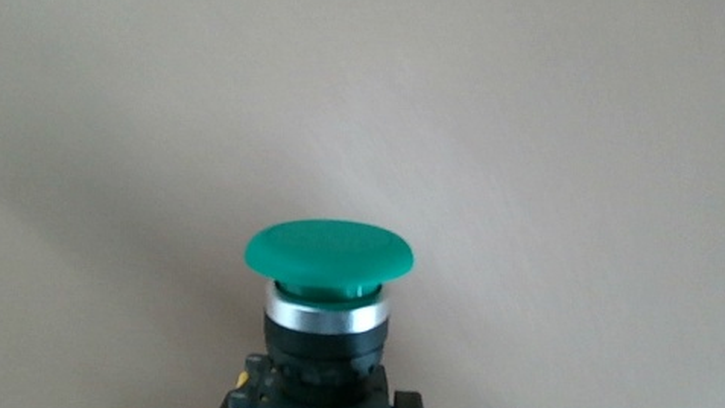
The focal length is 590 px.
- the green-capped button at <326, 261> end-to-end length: 3.7 cm
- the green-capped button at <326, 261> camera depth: 12.8 cm
